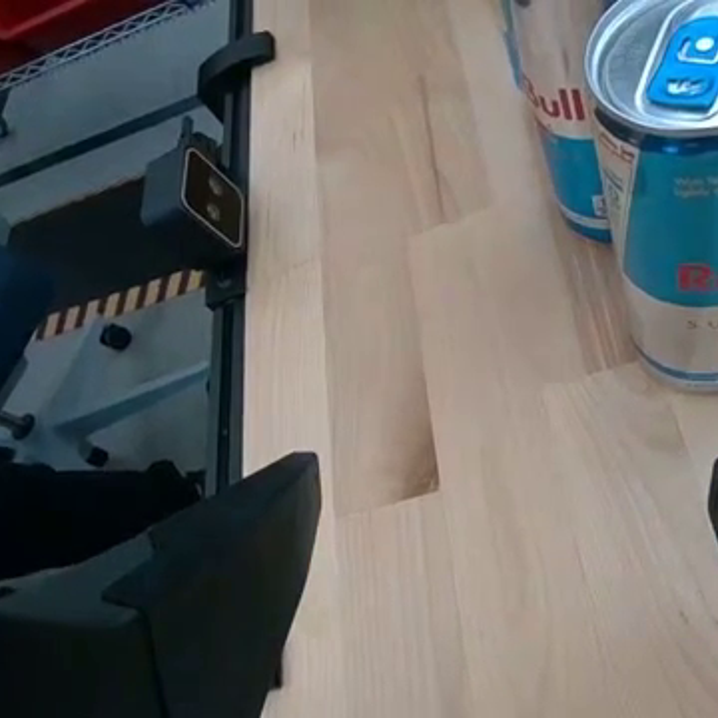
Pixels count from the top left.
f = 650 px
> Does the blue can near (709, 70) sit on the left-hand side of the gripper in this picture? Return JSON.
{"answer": false}
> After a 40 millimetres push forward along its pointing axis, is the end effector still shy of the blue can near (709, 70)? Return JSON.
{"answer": true}
